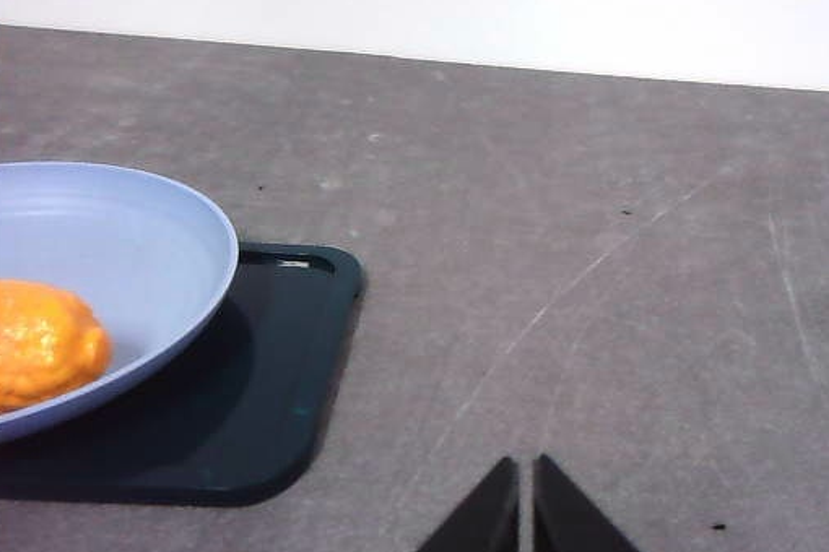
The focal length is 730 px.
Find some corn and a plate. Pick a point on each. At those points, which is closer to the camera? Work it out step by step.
Corn: pixel (39, 346), depth ≈ 24.6 cm
Plate: pixel (121, 247), depth ≈ 35.9 cm
Comparison: 24.6 < 35.9
Closer to the camera: corn
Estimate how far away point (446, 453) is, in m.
0.279
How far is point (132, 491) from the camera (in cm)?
24.5
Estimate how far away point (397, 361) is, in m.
0.321
